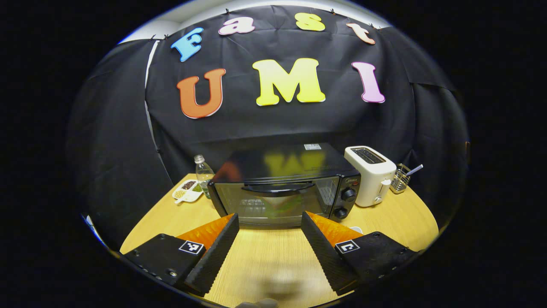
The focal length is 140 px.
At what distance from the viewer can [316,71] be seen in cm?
51.6

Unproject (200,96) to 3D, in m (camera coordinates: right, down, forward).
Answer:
(-0.365, -0.352, 0.562)

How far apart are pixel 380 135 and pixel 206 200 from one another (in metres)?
0.940

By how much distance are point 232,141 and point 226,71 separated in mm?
416

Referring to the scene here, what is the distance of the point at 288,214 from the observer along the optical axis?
0.298 m

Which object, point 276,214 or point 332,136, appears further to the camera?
point 332,136

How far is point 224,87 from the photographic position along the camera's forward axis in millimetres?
552

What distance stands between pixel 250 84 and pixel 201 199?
60.6 centimetres

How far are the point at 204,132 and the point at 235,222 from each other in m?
0.632

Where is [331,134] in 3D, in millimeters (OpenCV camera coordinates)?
(289, -121, 613)

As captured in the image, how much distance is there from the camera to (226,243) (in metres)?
0.092

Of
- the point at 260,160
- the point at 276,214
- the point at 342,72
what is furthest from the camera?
the point at 342,72

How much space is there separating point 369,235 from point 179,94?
34.60 inches

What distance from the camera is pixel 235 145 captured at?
2.144 feet

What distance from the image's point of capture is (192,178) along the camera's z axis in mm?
602

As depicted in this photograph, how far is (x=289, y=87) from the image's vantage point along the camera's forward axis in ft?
1.828

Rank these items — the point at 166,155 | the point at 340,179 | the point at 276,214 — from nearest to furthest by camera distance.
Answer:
1. the point at 340,179
2. the point at 276,214
3. the point at 166,155

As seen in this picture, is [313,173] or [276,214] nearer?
[313,173]

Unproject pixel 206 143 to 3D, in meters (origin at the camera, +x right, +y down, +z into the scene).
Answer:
(-0.345, -0.076, 0.652)

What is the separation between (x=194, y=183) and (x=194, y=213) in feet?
0.597

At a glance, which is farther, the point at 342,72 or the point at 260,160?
the point at 342,72

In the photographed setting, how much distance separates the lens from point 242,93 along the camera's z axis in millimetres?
569

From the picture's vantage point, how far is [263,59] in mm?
500
